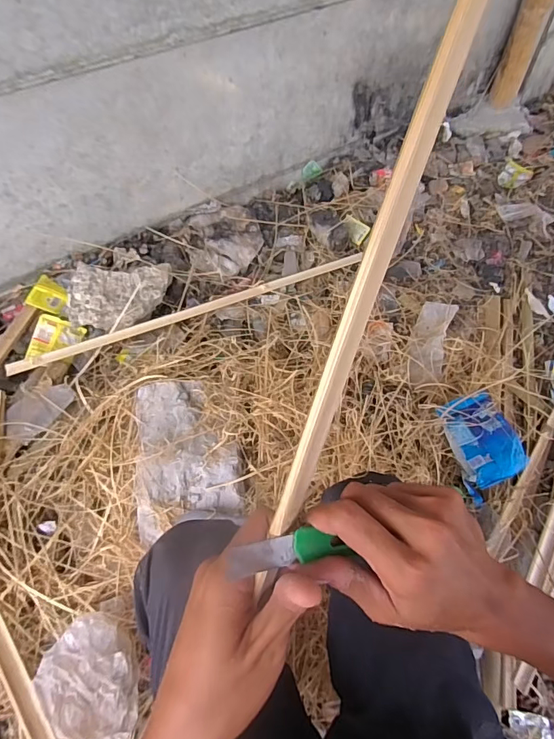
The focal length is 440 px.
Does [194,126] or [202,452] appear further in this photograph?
[194,126]

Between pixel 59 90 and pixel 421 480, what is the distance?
1021 millimetres

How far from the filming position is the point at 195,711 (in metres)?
0.242

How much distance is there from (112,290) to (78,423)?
0.318m

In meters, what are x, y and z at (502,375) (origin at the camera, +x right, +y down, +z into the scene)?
(0.496, 0.013, 0.921)

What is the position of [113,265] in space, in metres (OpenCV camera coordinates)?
(-0.404, -0.261, 1.176)

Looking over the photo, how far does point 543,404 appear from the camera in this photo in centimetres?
92.7

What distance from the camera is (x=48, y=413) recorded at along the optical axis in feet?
3.280

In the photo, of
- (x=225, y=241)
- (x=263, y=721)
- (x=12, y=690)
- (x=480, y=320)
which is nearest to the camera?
(x=263, y=721)

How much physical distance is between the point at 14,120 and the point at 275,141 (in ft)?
2.027

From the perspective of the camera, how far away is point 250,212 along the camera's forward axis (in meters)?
1.299

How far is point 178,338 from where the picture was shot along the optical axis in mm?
1086

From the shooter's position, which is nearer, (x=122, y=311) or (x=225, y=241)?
(x=122, y=311)

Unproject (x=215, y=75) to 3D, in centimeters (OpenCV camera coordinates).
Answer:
(-13.2, -66.4, 103.7)

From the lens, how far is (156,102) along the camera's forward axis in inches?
39.74

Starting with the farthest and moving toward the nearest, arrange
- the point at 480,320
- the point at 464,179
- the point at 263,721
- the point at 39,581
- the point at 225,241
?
the point at 464,179 → the point at 225,241 → the point at 480,320 → the point at 39,581 → the point at 263,721

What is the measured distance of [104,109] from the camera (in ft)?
3.185

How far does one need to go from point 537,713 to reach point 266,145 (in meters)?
1.390

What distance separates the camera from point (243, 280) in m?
1.196

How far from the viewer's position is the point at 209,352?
102.3 centimetres

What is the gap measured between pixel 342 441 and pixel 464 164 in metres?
1.106

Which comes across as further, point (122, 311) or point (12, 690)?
point (122, 311)

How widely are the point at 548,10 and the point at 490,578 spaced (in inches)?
66.24
